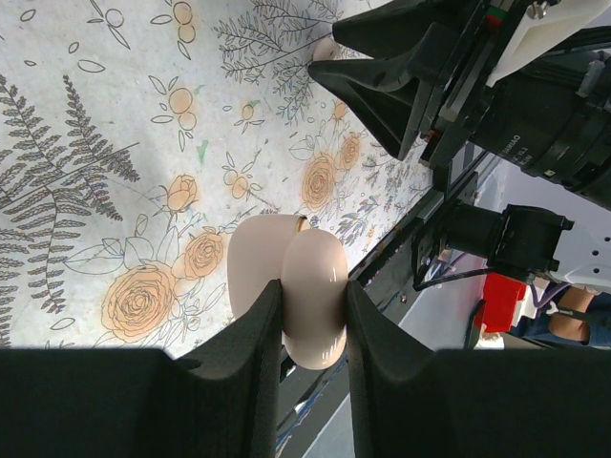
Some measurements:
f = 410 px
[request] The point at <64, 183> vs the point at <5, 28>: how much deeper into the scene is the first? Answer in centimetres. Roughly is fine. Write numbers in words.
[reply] three centimetres
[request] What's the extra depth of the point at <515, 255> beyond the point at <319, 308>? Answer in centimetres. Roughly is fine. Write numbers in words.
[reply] thirty-three centimetres
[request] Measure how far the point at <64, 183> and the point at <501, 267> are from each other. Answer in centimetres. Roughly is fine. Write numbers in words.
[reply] forty-six centimetres
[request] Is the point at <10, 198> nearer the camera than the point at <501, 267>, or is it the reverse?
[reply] the point at <10, 198>
